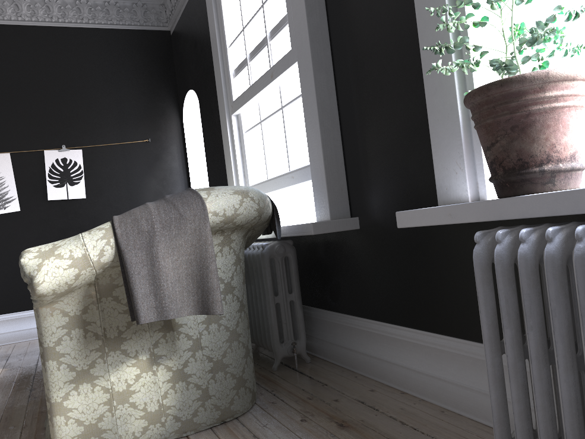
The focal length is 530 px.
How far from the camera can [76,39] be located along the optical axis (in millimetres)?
6190

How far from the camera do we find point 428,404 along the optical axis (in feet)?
8.04

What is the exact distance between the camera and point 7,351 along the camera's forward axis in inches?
206

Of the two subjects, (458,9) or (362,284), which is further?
(362,284)

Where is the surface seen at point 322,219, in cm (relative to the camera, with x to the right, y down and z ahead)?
(18, 0, 307)

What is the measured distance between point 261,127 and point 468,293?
91.7 inches

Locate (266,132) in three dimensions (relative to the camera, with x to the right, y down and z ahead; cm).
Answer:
(-19, -66, 401)

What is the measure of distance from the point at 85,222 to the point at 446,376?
490cm

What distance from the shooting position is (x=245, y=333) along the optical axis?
271 cm

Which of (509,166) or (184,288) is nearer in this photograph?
(509,166)

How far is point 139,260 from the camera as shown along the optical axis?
2.12m

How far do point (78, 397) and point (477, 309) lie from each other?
1.73m

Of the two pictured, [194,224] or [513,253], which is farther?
[194,224]

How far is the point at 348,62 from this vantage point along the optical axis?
291cm

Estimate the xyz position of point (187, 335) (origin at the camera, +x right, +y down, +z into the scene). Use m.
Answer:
(-0.48, 0.54, 2.43)

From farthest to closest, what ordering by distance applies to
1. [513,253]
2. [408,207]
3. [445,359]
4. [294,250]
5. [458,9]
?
[294,250]
[408,207]
[445,359]
[458,9]
[513,253]

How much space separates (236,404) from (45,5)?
17.8 feet

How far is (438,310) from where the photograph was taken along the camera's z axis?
2.42 m

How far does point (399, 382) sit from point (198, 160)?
4543mm

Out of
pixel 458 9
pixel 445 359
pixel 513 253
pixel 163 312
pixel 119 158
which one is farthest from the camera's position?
pixel 119 158

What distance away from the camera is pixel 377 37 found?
8.66 ft

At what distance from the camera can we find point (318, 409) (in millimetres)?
2551

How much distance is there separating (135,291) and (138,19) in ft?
17.3
